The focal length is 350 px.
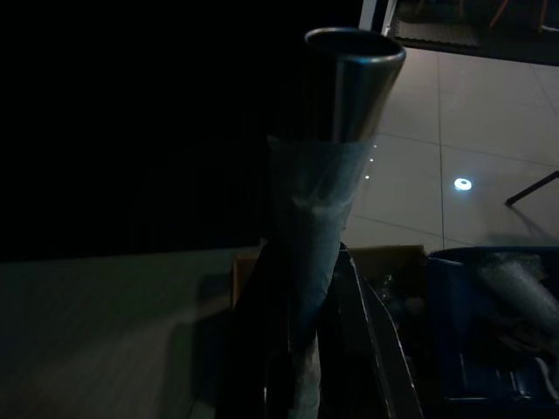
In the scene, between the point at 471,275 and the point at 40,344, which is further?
the point at 40,344

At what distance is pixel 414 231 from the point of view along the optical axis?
1.084 m

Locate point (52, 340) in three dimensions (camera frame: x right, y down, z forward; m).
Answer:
(-0.538, 0.304, 0.824)

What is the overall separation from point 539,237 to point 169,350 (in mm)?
1114

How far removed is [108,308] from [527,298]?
875 millimetres

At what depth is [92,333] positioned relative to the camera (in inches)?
32.75

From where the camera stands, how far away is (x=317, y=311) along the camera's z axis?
0.075m

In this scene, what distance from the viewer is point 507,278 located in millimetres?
535

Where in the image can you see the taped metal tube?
(336, 131)

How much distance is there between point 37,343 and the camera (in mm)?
820

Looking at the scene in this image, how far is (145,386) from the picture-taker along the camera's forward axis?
75.3cm

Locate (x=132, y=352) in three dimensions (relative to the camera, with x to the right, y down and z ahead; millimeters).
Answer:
(-341, 324, 803)

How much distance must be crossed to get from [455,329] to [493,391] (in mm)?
95

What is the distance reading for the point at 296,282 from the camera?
0.072 m

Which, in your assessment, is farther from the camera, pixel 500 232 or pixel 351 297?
pixel 500 232

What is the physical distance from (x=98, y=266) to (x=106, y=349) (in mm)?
241

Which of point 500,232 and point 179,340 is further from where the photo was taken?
point 500,232

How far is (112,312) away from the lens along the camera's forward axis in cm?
86.4
